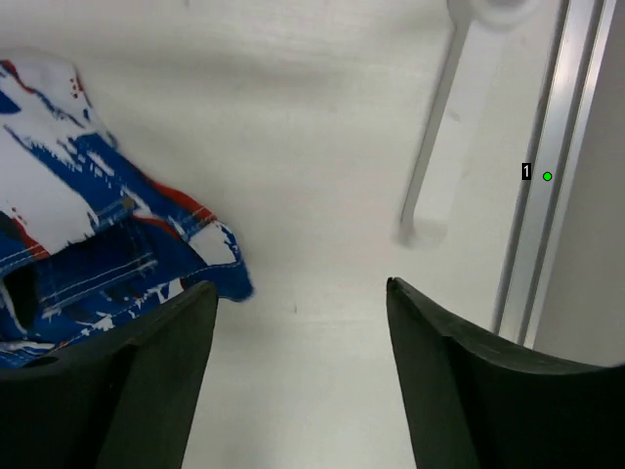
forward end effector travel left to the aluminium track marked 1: 17.0 cm
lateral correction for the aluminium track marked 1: right
